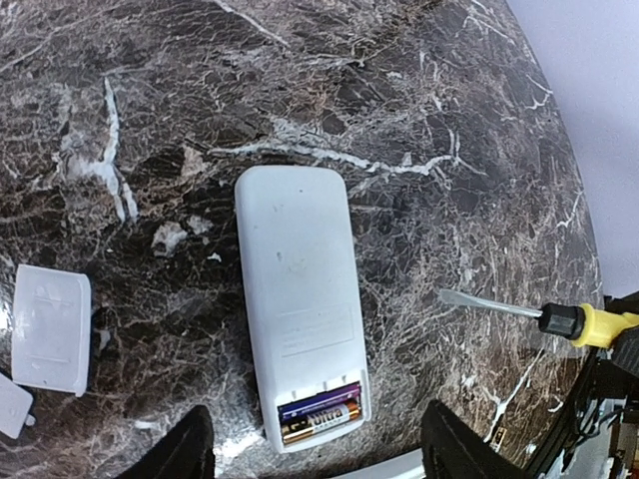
To get farther from the yellow screwdriver @ (584, 324), which way should the gripper slide sideways in the camera's view, right or left?
[A] right
[B] left
Answer: B
In image terms, which way, right or left, should the gripper shift to go from the battery @ (320, 421) over to the yellow screwdriver @ (584, 324)?
[A] left
[B] right
Answer: B
